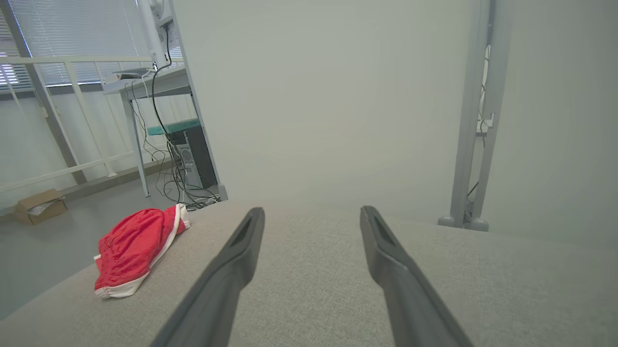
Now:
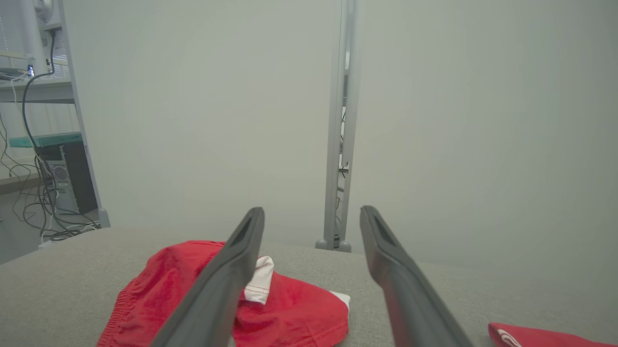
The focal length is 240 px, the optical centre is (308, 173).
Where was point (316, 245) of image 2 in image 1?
[438, 221]
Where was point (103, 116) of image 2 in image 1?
[214, 99]
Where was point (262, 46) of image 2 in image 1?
out of view
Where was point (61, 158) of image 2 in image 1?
[185, 142]
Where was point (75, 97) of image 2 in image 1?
[190, 84]
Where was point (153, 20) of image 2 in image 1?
out of view
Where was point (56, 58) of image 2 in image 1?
[172, 50]
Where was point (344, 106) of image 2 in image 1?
[486, 41]
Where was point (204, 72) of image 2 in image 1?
[302, 33]
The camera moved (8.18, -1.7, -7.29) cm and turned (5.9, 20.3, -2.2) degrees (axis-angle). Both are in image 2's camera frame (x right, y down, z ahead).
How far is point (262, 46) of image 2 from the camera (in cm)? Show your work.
In image 1: out of view, so can't triangulate
Estimated depth: about 67.7 cm
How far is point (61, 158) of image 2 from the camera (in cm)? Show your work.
In image 1: (185, 142)
Lens distortion: too large to triangulate
Estimated depth: about 138.5 cm
